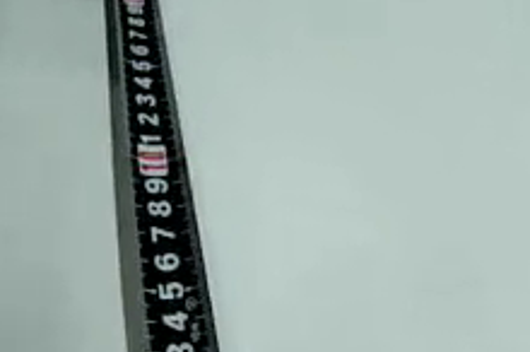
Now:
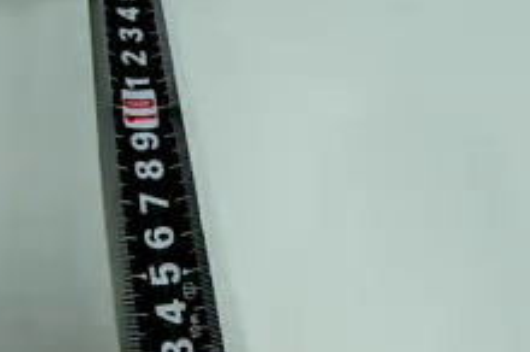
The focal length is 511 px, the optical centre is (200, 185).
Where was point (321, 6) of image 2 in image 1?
[292, 49]
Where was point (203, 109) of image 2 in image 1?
[196, 120]
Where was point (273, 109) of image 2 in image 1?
[251, 123]
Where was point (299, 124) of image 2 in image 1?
[272, 134]
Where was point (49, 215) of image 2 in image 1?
[67, 193]
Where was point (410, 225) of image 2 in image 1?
[361, 213]
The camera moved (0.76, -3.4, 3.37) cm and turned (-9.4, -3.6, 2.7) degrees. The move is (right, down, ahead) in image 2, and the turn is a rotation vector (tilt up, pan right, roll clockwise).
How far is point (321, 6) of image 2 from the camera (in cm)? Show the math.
Match in image 1: (292, 49)
Lens distortion: too large to triangulate
Depth ~ 17.0 cm
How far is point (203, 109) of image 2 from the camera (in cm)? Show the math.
Match in image 1: (196, 120)
Lens distortion: small
With the camera's turn undone = (196, 120) rotated by (9.4, 3.6, -2.7) degrees = (223, 32)
Shift in y = 32 - 109 = -77 px
Pixels from centre = 32 - 185 = -153 px
Depth = (focal length * move down - pixels from centre * move ahead) / shift = (511 * (-3.4) - (-153) * 3.37) / (-77) = (-1737.4 - (-515.61)) / (-77) = -1221.79 / (-77) = 15.9 cm
